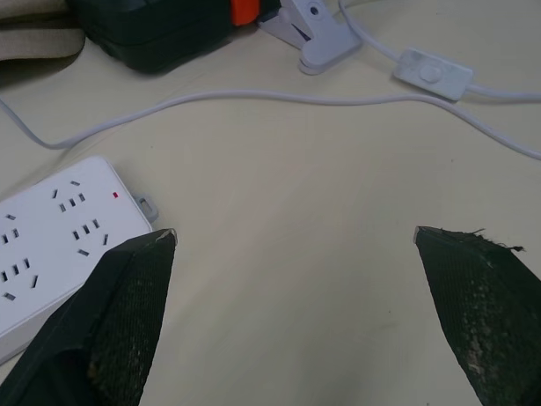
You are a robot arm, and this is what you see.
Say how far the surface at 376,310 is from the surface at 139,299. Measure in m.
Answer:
approx 0.141 m
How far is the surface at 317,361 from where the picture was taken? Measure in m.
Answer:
0.172 m.
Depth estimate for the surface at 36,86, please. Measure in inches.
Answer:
Depth: 12.8 in.
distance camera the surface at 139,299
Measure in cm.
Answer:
That's 7.3 cm.
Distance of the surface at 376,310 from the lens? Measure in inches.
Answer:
7.1 in from the camera.
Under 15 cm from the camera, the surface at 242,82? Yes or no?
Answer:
no
